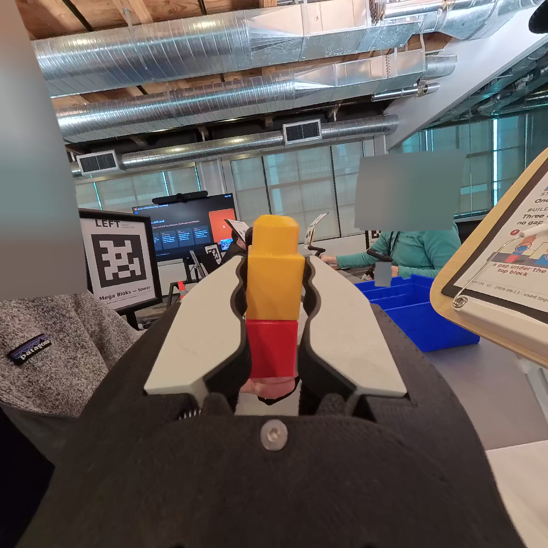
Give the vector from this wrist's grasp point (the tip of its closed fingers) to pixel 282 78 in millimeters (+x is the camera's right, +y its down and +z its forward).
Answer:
(110, -2386, 2676)

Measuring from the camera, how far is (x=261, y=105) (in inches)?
118.63

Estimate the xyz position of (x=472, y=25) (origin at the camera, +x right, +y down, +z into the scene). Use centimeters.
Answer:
(200.3, -250.4, 231.7)

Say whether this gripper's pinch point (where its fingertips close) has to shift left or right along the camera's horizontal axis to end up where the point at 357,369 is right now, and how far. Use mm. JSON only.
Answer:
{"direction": "right", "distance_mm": 25}

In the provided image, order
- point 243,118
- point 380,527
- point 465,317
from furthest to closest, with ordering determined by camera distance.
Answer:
point 243,118
point 465,317
point 380,527

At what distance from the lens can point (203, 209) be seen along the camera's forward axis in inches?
152.57

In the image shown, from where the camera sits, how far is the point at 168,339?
0.251 ft

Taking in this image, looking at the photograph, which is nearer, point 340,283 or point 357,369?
point 357,369

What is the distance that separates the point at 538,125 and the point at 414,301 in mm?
6878

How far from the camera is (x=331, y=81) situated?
2866 mm

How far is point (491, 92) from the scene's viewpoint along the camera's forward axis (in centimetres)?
360.9

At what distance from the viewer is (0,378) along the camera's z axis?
0.748 feet

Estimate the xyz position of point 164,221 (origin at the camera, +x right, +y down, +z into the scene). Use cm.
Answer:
(-183.7, -87.2, 384.9)

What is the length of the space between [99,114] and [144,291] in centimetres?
333.3

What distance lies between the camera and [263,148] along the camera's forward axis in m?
4.33

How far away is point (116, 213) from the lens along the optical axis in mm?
693

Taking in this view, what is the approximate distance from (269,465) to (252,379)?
20.8cm

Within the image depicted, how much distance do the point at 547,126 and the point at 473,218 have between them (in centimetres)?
209.0

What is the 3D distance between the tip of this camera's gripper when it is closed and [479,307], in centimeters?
16.1

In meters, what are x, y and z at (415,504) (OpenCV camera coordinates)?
(0.025, 0.041, 0.041)

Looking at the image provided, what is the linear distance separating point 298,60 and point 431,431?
10.972 ft

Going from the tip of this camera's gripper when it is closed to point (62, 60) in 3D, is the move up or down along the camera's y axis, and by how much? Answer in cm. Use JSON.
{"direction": "up", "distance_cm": 191.4}

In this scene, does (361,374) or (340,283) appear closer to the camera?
(361,374)

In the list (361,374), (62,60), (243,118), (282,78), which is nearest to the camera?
(361,374)

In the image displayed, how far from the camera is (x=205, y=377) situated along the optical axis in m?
0.07

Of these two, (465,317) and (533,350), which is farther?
(465,317)

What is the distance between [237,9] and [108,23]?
1.34 metres
